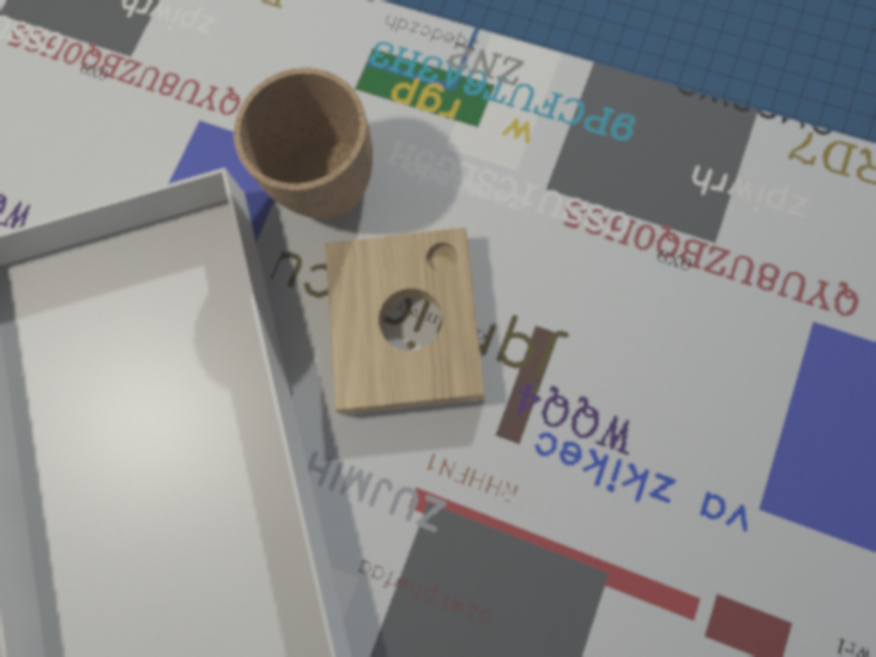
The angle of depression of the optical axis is 75°.
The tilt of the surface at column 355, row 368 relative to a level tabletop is 0°.
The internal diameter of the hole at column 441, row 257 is 1.4 centimetres.
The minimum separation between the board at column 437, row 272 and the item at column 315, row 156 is 1.2 centimetres.
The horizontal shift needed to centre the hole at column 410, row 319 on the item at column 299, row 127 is 8.3 centimetres.
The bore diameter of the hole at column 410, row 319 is 2.8 centimetres.
